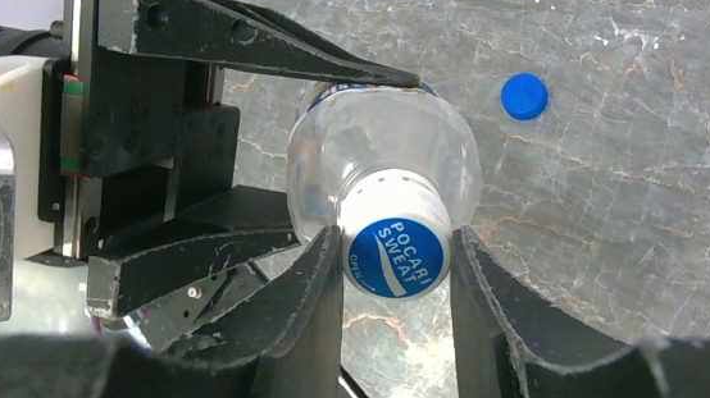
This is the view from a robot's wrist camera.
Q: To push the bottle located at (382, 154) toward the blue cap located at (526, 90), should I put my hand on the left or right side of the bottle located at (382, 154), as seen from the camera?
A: Left.
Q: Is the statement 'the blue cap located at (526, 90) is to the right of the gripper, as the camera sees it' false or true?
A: True.
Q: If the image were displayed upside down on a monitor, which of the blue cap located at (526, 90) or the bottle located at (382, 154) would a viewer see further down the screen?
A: The blue cap.
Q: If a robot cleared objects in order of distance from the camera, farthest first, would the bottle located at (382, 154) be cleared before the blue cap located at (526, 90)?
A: No.
